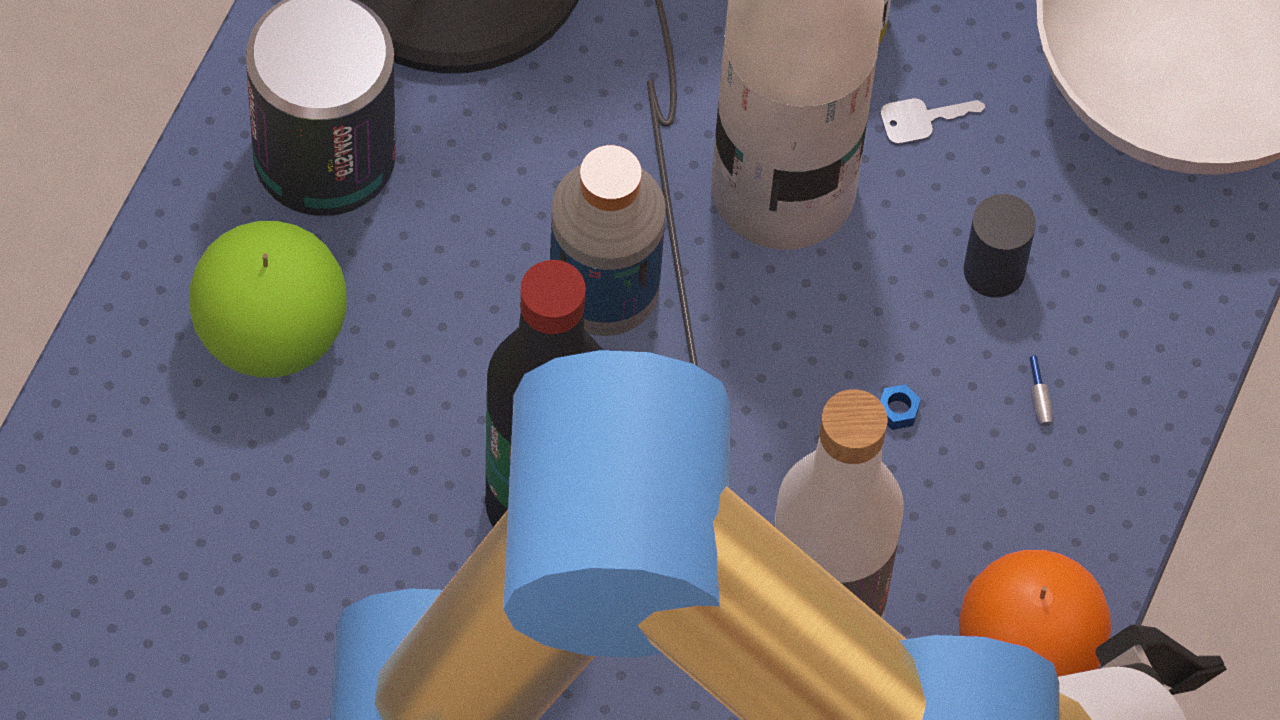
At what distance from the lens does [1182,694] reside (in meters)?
3.503

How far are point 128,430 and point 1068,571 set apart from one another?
1.576 feet

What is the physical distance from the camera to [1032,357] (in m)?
2.569

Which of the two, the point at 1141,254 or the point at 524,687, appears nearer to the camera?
the point at 524,687

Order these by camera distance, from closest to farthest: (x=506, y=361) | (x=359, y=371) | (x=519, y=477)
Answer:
(x=519, y=477) < (x=506, y=361) < (x=359, y=371)

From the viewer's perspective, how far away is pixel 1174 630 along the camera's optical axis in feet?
11.565

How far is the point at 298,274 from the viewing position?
250.4 cm

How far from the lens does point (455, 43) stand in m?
2.628

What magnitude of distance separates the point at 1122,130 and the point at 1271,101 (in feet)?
0.274

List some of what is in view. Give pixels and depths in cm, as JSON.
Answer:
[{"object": "key", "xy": [920, 119], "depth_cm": 263.4}, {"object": "can", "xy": [322, 104], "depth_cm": 250.3}]

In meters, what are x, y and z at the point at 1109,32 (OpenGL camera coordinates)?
(0.248, 0.173, -2.657)

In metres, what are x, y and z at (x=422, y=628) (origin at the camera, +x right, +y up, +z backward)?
(-0.098, -0.121, -2.267)

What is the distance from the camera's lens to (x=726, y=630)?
2102 millimetres

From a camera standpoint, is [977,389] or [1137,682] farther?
[977,389]

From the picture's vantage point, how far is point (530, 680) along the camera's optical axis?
87.25 inches

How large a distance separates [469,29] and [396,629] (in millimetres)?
422

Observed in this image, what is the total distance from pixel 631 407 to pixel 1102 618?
16.93 inches

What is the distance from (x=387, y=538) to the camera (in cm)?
251.8
